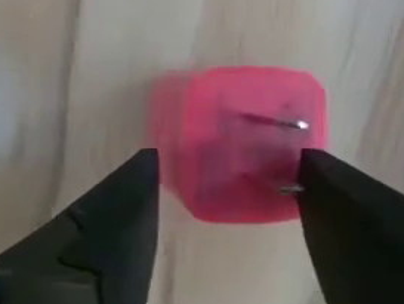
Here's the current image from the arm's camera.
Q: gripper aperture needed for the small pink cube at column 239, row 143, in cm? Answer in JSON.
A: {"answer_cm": 3.4}
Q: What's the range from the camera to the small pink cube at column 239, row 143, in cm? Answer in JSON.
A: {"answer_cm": 10.3}
